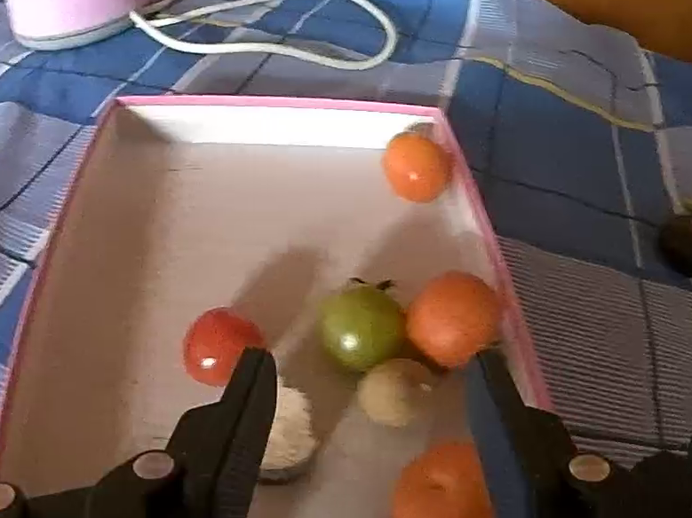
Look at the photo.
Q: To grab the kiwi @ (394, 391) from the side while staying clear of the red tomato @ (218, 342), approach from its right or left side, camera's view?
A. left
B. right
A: B.
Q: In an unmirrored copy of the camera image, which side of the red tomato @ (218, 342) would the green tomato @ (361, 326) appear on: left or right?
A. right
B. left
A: A.
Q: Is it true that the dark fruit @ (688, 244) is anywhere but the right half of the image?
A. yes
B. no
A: B.
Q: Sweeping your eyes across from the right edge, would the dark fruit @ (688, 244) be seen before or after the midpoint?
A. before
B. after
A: A.
